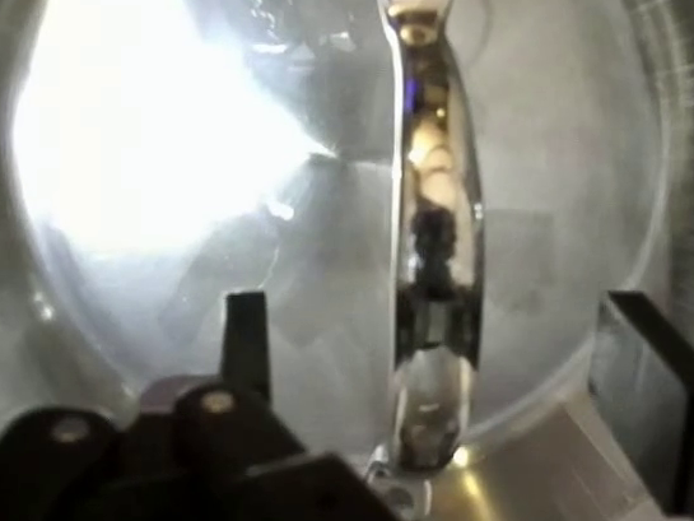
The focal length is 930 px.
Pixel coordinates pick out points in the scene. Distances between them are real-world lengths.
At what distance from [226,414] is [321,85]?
0.210 m

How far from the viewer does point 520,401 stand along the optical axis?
325mm

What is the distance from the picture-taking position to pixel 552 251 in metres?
0.324

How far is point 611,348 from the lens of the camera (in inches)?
6.46

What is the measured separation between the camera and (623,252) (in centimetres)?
32.2

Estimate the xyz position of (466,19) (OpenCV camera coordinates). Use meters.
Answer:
(0.038, -0.078, 0.308)

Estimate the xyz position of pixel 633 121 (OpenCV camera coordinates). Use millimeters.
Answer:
(93, -45, 315)

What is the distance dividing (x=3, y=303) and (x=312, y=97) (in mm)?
124

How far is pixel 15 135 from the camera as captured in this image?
305mm

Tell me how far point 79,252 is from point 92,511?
223mm

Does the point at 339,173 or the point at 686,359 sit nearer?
the point at 686,359

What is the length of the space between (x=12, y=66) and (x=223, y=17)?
2.81 inches

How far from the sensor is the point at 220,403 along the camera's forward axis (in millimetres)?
122

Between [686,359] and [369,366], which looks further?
[369,366]

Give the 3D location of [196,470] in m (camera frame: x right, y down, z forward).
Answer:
(-0.018, 0.026, 0.112)

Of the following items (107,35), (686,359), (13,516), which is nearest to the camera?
(13,516)

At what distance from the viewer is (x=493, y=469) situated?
306 millimetres

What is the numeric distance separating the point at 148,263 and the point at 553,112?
147 mm

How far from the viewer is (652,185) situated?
316 millimetres

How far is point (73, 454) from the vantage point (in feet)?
0.355

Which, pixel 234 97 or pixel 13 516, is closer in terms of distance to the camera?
pixel 13 516

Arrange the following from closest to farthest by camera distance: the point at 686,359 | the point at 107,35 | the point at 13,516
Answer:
the point at 13,516
the point at 686,359
the point at 107,35

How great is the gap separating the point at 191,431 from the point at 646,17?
0.239 m
